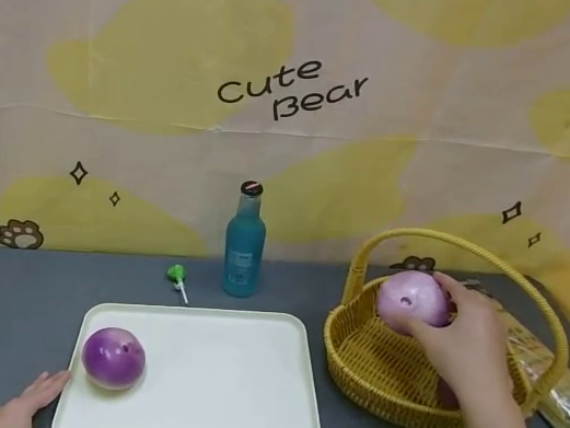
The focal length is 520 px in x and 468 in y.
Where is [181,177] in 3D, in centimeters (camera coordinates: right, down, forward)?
(-14.9, -5.8, 73.0)

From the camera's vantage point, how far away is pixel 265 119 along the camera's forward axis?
67.4cm

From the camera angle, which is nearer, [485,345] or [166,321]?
[485,345]

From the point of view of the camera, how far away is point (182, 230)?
31.82 inches

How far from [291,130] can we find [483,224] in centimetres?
35.4

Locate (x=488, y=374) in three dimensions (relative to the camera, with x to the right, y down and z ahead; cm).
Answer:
(18.3, 16.2, 52.5)

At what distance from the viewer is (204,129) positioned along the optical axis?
26.56 inches

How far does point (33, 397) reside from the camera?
21.68 inches

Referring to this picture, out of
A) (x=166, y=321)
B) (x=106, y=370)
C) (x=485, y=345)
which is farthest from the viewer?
(x=166, y=321)

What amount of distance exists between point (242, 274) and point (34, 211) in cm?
34.2

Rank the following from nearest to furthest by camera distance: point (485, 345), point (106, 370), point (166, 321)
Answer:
1. point (485, 345)
2. point (106, 370)
3. point (166, 321)

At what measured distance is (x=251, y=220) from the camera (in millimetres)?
702

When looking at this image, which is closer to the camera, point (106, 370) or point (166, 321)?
point (106, 370)

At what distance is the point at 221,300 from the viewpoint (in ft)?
2.609

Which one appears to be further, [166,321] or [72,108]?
[166,321]

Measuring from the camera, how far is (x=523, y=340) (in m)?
0.760

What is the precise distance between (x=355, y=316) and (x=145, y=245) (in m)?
0.344

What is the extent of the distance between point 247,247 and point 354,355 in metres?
0.213

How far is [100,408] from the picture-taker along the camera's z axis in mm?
594

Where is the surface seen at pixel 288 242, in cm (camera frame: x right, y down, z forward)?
(0.4, 5.0, 84.4)

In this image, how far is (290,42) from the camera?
60.3 centimetres

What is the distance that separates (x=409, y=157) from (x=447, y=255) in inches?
8.41

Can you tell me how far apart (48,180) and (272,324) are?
15.74 inches
